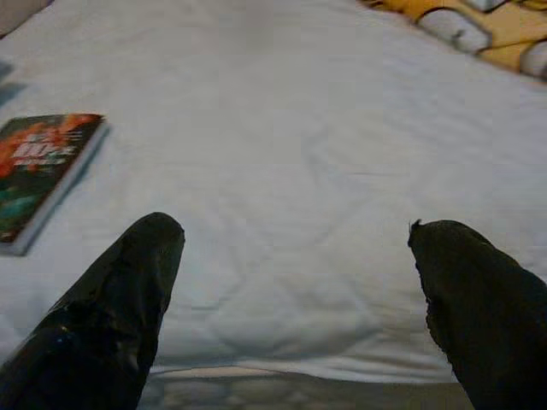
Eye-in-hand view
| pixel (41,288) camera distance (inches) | 11.8 |
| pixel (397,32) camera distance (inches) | 21.6 |
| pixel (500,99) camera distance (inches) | 15.6 |
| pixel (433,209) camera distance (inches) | 12.1 |
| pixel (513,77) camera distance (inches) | 16.6 |
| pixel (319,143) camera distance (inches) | 15.0 |
